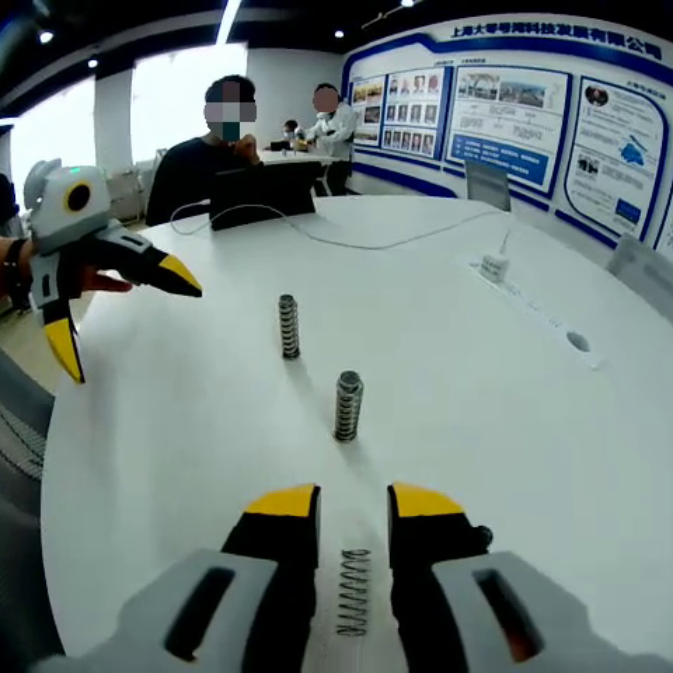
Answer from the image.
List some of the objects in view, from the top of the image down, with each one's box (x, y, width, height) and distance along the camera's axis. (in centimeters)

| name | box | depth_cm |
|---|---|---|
| gray mesh chair | [465, 161, 47, 51] | 159.4 |
| black laptop | [209, 161, 115, 69] | 51.0 |
| white power adapter | [480, 231, 30, 54] | 38.9 |
| white power strip | [468, 261, 135, 109] | 31.2 |
| metal spring | [279, 294, 21, 65] | 21.7 |
| metal spring | [334, 370, 29, 72] | 15.8 |

